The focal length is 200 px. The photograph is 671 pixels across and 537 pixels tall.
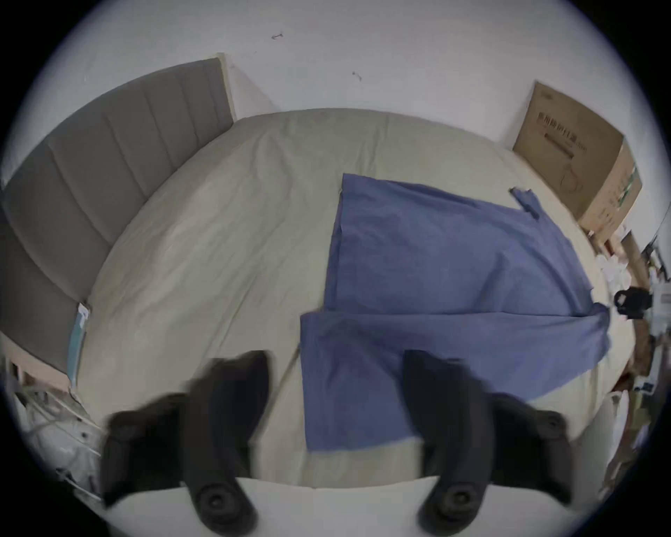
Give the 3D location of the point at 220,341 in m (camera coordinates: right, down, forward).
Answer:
(-0.122, 0.076, 0.178)

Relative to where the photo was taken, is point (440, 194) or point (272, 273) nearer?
point (272, 273)

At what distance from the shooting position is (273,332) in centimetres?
19.0

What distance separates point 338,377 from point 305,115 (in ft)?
2.998

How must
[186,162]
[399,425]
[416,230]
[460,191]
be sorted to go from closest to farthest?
1. [399,425]
2. [416,230]
3. [460,191]
4. [186,162]

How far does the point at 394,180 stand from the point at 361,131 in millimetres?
322

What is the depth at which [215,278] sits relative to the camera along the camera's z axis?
0.221 meters

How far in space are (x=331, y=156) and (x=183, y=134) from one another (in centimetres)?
52.8

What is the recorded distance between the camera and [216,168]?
391 millimetres

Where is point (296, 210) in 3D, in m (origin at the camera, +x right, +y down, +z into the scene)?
(-0.060, -0.090, 0.294)

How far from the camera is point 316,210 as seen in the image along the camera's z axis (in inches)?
11.68

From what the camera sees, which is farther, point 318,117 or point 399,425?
point 318,117

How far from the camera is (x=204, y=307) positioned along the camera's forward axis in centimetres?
19.8

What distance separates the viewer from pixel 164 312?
188 millimetres

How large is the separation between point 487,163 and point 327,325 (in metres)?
0.823

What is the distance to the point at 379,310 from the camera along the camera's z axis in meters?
0.209

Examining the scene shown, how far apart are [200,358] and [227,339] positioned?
0.040m

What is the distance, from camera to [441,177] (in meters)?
0.399

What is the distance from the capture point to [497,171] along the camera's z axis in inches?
20.04

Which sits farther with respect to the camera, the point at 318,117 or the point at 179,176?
the point at 318,117

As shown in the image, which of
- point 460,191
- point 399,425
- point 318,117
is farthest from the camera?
point 318,117

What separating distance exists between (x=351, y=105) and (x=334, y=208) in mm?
766

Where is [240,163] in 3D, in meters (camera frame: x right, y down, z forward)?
(-0.229, -0.256, 0.399)
